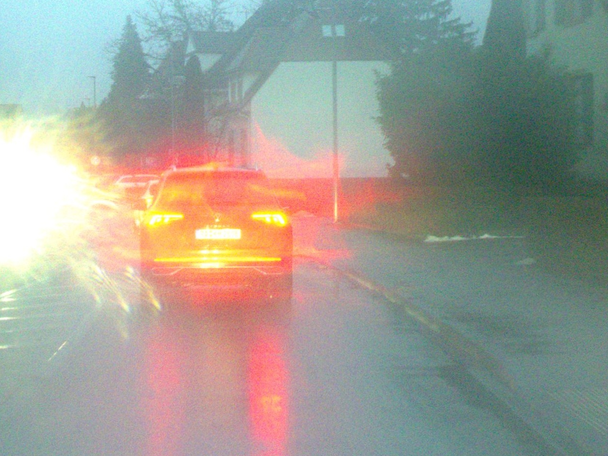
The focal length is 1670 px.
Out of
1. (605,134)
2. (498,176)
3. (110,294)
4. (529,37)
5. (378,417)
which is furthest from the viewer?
(529,37)

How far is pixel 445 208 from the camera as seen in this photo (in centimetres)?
3406

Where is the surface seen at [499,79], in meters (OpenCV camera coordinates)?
(3.99, -3.01, 34.02)

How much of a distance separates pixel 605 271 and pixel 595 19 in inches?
723

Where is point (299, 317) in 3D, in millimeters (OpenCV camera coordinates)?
(-51, 996, 18726)

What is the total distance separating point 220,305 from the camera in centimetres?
1868

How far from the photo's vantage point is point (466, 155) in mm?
34860

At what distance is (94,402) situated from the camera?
1119cm

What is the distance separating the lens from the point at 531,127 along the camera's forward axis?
33655 millimetres

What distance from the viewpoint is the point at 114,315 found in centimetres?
1835

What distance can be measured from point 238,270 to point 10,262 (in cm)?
694

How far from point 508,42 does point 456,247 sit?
8.49 metres

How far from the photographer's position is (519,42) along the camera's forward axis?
4064 centimetres

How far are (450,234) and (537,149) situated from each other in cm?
247

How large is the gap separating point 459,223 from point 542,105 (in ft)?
9.59

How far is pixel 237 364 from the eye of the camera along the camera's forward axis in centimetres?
1878

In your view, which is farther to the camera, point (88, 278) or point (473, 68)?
point (473, 68)

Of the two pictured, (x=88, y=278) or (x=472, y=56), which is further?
(x=472, y=56)

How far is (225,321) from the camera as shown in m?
18.8

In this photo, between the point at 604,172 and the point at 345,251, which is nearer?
the point at 345,251

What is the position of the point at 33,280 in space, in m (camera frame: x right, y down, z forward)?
(-1.94, 0.37, 12.01)

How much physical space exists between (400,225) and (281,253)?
1955 cm

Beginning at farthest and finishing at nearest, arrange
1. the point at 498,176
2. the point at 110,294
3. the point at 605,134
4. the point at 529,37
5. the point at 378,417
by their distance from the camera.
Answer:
the point at 529,37 → the point at 605,134 → the point at 498,176 → the point at 110,294 → the point at 378,417
